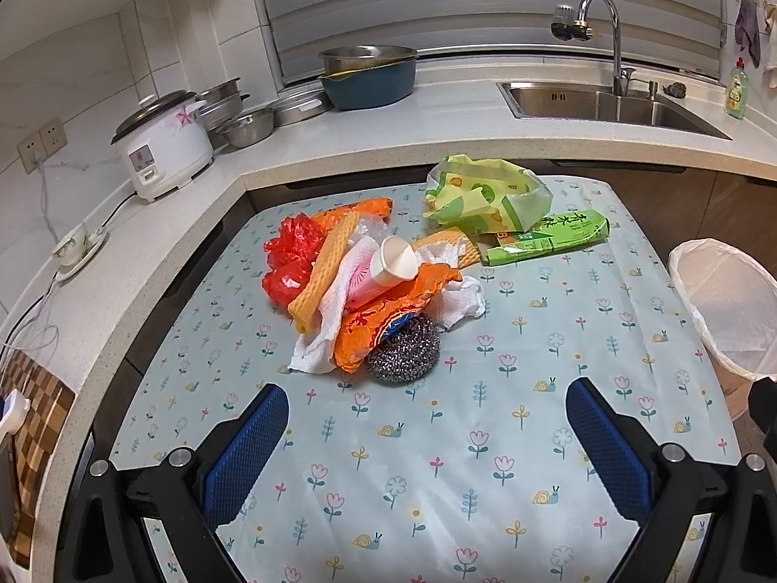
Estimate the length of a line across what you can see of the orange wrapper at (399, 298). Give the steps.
True size ≈ 12.9 cm
Endpoints: (334, 355), (441, 263)
Apparent size = √((441 − 334)² + (355 − 263)²) = 141 px
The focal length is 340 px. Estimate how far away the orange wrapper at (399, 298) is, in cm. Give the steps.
Depth = focal length × true size / apparent size = 340 × 12.9 / 141 = 31.1 cm
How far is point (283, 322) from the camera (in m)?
0.39
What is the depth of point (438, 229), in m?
0.47
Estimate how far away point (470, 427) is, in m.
0.26
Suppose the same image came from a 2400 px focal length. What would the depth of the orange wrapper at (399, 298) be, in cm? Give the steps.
Depth = focal length × true size / apparent size = 2400 × 12.9 / 141 = 219.6 cm
